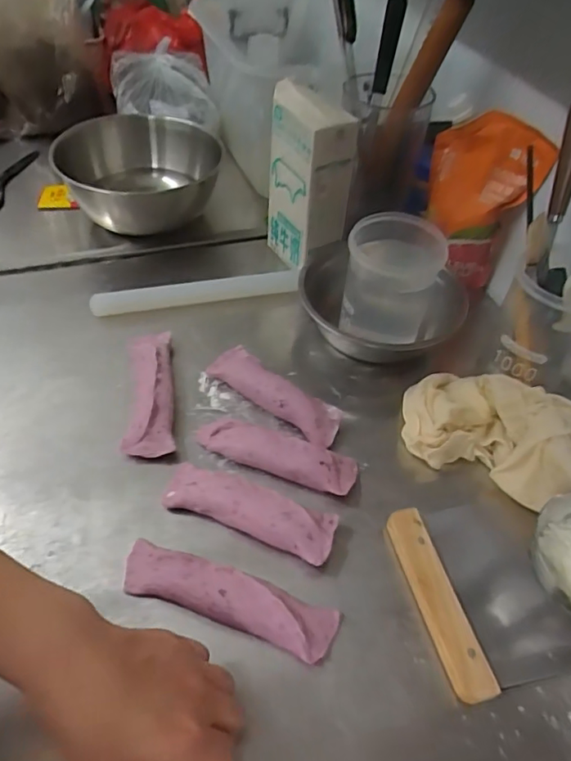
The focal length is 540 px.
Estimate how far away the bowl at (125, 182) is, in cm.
75.2
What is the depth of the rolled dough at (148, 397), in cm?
55.0
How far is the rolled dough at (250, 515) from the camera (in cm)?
46.6
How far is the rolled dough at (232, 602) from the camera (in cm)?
41.6
